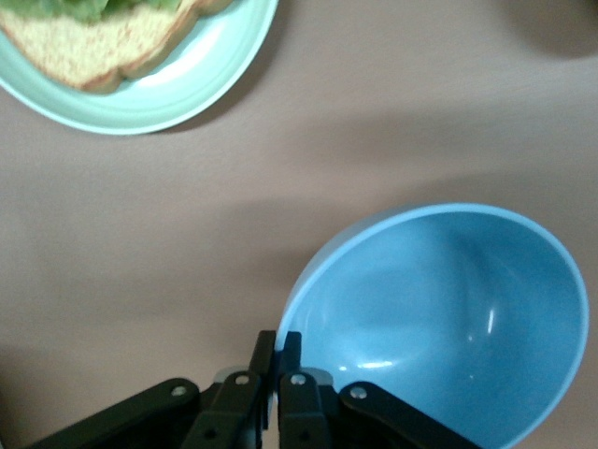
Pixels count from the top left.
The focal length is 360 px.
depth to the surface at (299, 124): 9.7in
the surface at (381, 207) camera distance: 10.2in
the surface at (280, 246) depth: 10.5in
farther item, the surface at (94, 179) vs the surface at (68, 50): the surface at (94, 179)
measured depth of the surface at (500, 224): 5.9in
